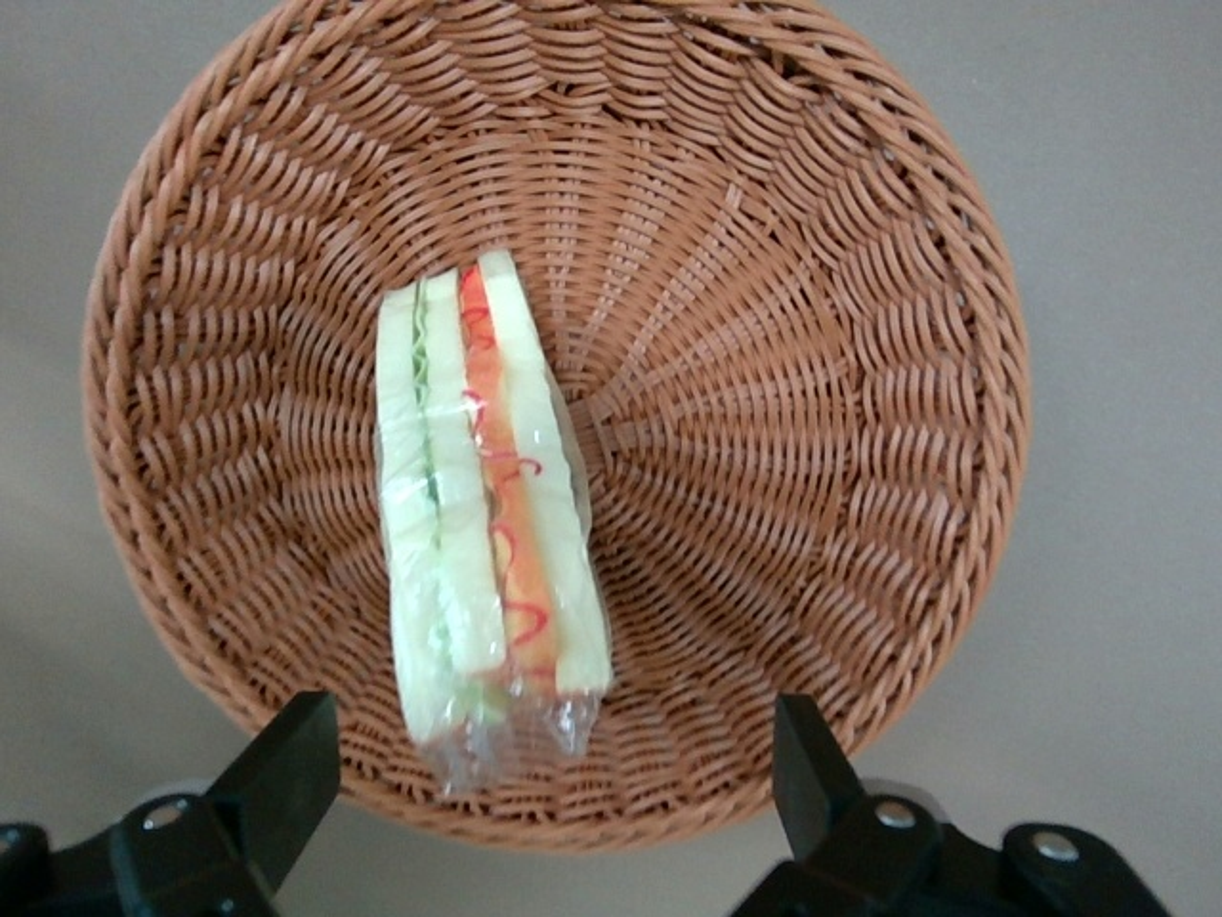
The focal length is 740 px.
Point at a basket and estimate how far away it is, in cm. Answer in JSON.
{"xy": [745, 224], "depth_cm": 25.3}
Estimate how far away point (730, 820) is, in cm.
25.7
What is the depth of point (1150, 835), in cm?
31.2
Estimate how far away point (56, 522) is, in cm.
29.9
